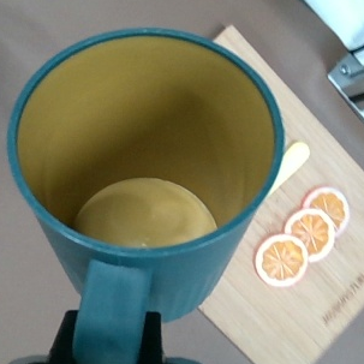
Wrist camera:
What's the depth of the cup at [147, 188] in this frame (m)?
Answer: That's 0.229 m.
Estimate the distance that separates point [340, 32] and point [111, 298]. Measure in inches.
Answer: The distance is about 21.0 in.
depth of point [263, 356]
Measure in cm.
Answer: About 51.2 cm from the camera.
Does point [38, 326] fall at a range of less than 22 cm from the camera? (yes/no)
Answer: No
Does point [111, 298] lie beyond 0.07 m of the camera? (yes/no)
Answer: Yes
